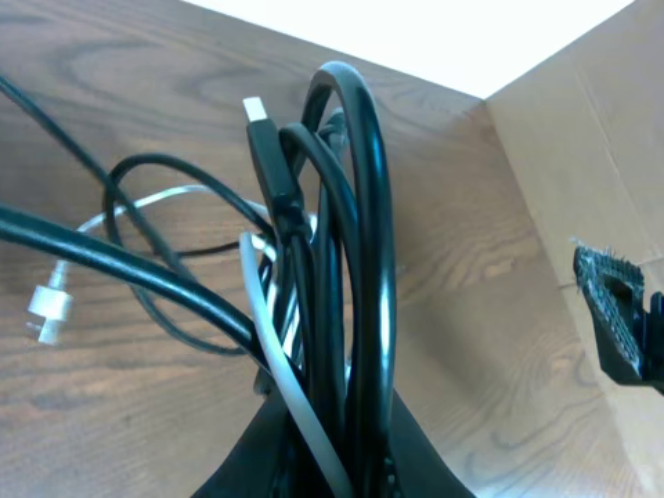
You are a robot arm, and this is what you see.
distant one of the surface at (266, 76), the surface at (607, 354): surface at (266, 76)
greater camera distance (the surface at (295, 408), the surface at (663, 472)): surface at (663, 472)
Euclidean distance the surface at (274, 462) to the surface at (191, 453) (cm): 27.8
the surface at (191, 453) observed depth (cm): 30.5
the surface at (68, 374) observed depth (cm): 27.3
